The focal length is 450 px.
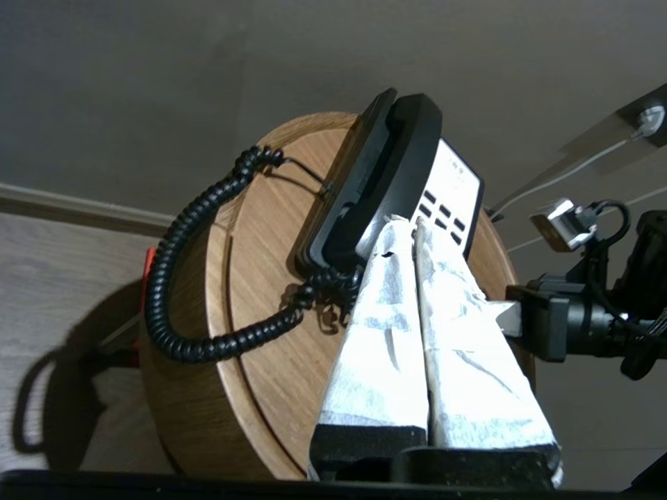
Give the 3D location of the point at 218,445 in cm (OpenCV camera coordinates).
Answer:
(-7.8, 13.4, 31.4)

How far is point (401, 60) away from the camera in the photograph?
521mm

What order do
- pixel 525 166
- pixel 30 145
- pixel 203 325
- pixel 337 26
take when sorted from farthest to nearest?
1. pixel 525 166
2. pixel 30 145
3. pixel 337 26
4. pixel 203 325

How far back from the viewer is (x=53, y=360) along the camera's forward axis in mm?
751

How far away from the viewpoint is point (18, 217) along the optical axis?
2.533 feet

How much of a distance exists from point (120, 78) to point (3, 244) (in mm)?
416

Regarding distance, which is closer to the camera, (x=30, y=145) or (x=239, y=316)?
(x=239, y=316)

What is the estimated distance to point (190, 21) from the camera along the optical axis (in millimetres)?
448

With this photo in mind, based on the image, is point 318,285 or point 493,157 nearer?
point 318,285

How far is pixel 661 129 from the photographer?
680mm

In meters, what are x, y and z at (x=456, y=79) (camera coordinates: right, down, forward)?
(0.155, -0.214, 0.556)

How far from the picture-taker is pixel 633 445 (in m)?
0.875

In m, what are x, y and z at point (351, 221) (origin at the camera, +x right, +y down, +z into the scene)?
(0.016, -0.022, 0.348)

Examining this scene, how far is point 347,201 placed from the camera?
1.200ft

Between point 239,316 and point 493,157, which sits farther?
point 493,157

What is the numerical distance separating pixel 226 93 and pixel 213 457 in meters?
0.401

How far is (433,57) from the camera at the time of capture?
0.520 m

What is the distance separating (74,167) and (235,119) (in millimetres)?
253

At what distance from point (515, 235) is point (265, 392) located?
36.60 inches

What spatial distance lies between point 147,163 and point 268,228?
393 mm

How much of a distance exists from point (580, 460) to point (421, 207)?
89.3 cm

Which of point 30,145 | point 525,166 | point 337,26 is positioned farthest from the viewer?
point 525,166

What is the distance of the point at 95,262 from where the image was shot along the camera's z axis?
82.1cm
